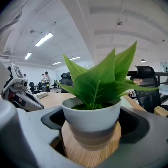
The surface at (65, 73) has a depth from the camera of 4.8 ft.
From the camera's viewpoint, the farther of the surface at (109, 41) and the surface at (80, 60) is the surface at (80, 60).
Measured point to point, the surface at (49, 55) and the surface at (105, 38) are 17.7 ft apart.
